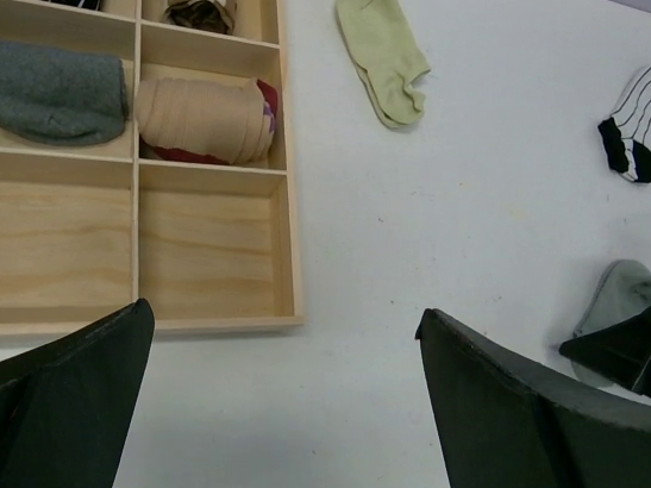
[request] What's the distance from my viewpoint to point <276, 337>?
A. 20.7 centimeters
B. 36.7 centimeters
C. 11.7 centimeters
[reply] B. 36.7 centimeters
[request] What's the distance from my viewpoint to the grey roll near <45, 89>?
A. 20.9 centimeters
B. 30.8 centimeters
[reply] B. 30.8 centimeters
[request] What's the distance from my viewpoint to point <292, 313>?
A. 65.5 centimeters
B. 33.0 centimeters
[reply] B. 33.0 centimeters
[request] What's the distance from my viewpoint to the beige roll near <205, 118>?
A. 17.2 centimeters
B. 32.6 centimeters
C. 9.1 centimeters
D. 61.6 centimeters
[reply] B. 32.6 centimeters
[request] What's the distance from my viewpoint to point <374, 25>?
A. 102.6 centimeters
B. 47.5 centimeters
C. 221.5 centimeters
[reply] B. 47.5 centimeters
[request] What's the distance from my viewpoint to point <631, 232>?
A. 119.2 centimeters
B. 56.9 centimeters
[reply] B. 56.9 centimeters
